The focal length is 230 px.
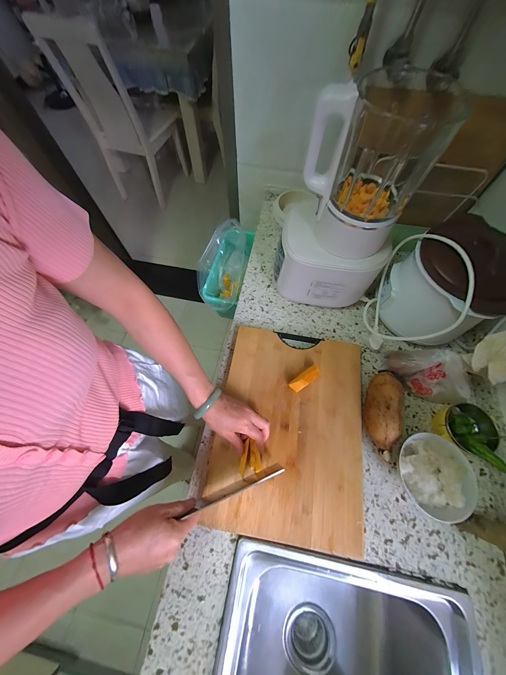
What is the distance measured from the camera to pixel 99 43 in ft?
3.56

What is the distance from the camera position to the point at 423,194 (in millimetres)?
577

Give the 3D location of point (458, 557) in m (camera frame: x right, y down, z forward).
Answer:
(0.366, 0.393, 0.416)

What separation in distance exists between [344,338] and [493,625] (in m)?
0.53

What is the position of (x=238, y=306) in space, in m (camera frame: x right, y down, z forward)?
(-0.037, -0.082, 0.620)

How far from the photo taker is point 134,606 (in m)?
0.94

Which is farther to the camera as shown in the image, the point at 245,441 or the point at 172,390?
the point at 172,390

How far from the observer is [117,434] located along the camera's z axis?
33.0 cm

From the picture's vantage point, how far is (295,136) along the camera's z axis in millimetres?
623

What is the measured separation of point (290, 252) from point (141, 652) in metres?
1.49

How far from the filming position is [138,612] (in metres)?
0.93

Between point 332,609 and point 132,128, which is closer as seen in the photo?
point 332,609

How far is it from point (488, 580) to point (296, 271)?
65.7 cm

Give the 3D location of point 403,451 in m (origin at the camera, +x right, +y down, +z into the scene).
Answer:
(0.293, 0.222, 0.454)

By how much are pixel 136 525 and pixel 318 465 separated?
0.31m

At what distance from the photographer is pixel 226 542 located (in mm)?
419

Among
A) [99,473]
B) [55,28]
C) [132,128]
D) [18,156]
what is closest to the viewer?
[18,156]

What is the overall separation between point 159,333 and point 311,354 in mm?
337

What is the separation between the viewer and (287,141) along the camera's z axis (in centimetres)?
64.8

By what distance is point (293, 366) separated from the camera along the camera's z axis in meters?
0.53

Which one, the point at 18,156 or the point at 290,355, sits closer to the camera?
the point at 18,156

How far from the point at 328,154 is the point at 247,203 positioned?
55.9 cm

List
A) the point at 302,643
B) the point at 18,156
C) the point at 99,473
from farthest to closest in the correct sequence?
the point at 302,643 → the point at 99,473 → the point at 18,156
